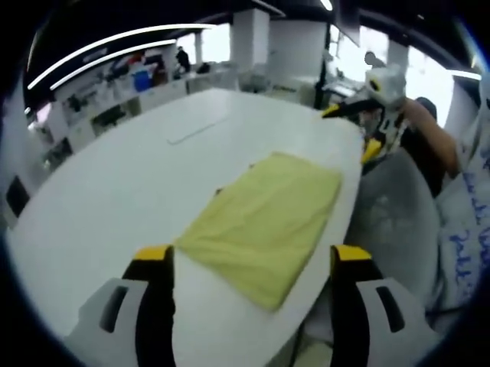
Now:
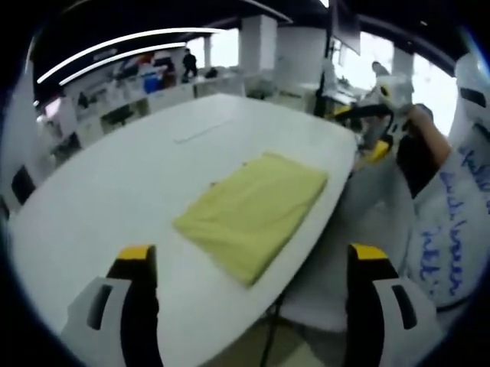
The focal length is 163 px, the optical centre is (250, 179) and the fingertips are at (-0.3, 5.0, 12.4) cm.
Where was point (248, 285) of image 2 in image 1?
[273, 311]
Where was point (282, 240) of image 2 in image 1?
[304, 255]
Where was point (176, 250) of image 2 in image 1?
[186, 273]
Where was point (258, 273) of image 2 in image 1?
[282, 296]
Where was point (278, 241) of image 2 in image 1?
[301, 257]
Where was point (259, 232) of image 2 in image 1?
[279, 247]
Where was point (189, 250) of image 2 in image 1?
[201, 273]
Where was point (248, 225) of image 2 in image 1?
[265, 241]
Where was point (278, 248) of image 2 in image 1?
[301, 265]
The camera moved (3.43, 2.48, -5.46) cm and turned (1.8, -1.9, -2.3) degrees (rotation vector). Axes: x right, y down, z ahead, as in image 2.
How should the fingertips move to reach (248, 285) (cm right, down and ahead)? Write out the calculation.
Same point in image 1: (273, 311)
Lens distortion: too large to triangulate
Depth by eye ≈ 23.0 cm
Right of the camera ≈ -0.3 cm
Down from the camera ≈ 17.6 cm
From the fingertips = (right, down, depth) - fingertips = (-0.3, 17.6, 23.0) - (-0.3, 5.0, 12.4) = (0.0, 12.6, 10.6) cm
Would closing now pinch that exact spot? no
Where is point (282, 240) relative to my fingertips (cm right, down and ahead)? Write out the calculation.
Same point in image 1: (304, 255)
Lens distortion: too large to triangulate
Depth by eye ≈ 29.2 cm
Right of the camera ≈ 6.0 cm
Down from the camera ≈ 11.5 cm
From the fingertips = (right, down, depth) - fingertips = (6.0, 11.5, 29.2) - (-0.3, 5.0, 12.4) = (6.3, 6.5, 16.8) cm
Would closing now pinch that exact spot? no
